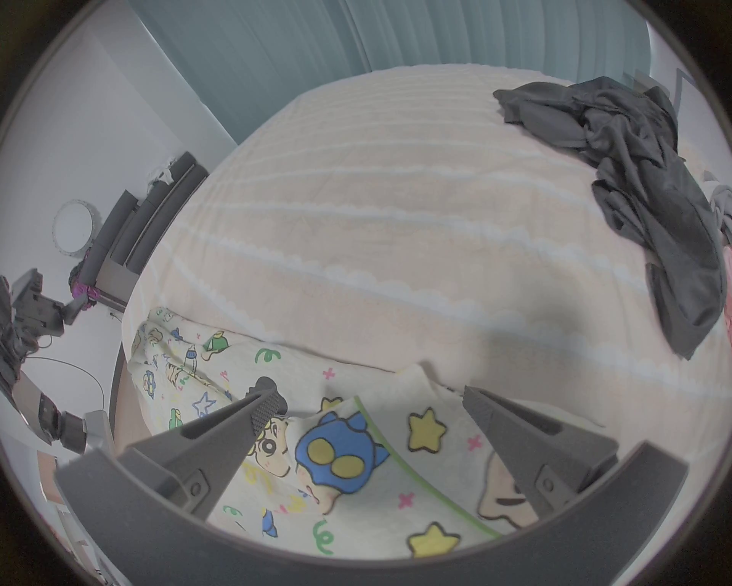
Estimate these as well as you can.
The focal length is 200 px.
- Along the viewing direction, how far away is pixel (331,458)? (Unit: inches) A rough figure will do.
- It's roughly 3 inches from the lens.
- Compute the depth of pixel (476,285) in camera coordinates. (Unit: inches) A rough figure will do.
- About 5 inches from the camera.
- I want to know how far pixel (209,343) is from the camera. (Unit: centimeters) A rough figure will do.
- That's 18 centimeters.
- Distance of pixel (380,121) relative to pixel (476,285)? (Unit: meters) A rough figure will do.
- Just about 0.37 meters.
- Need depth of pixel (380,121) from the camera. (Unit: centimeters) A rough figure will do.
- Close to 30 centimeters.
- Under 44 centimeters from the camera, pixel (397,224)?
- yes
